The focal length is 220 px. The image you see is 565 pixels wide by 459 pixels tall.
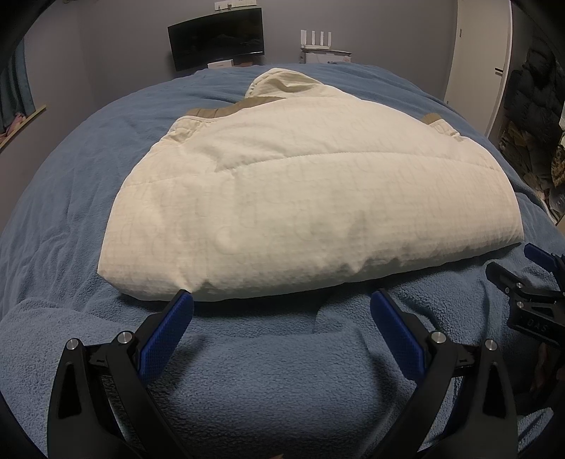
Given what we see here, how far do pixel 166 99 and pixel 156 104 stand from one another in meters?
0.048

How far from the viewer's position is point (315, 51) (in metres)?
1.279

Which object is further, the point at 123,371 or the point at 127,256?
the point at 127,256

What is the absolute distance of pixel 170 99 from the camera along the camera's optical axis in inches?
24.36

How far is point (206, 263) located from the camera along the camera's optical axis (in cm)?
12.4

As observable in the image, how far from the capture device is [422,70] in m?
1.428

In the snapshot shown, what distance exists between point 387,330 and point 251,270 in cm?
8.1

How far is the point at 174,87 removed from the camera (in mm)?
718

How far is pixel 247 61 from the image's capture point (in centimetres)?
132.4

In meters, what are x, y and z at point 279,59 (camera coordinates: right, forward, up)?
(-0.026, 1.373, 1.415)

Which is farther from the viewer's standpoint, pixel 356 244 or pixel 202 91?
pixel 202 91

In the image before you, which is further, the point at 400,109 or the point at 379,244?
the point at 400,109

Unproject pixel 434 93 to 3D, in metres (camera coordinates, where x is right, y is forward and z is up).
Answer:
(1.739, 1.639, 1.580)

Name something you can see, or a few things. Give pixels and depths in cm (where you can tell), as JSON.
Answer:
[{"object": "hood", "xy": [283, 83]}, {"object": "white router", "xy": [315, 47], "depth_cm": 127.0}, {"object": "dark monitor", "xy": [217, 39]}]

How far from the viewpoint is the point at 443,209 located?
0.125 metres

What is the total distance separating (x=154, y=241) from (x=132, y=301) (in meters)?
0.082

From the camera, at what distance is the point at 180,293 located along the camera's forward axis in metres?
0.103

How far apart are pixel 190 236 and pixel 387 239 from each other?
0.406 feet
